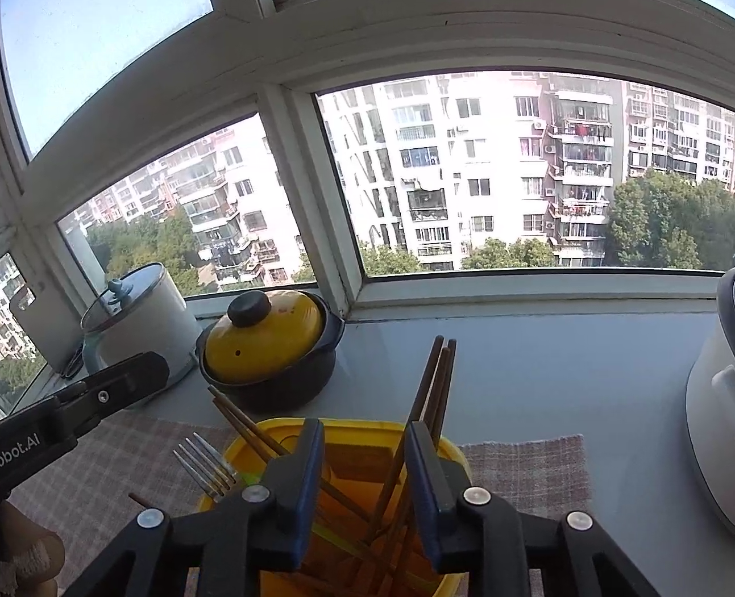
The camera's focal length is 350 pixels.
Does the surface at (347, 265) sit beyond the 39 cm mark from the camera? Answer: Yes
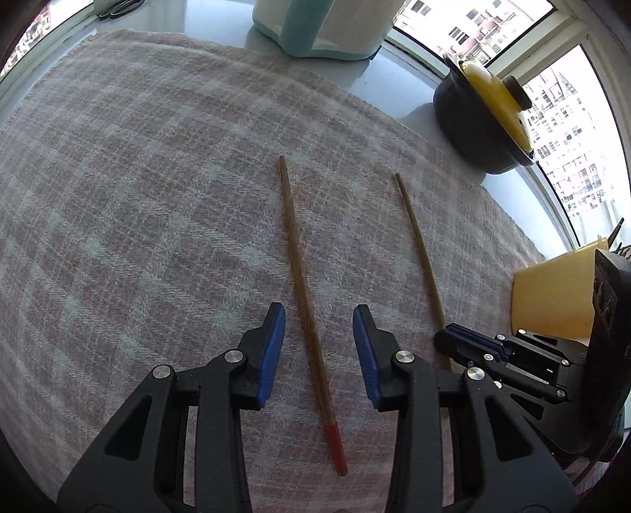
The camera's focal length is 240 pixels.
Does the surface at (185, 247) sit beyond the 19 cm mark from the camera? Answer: No
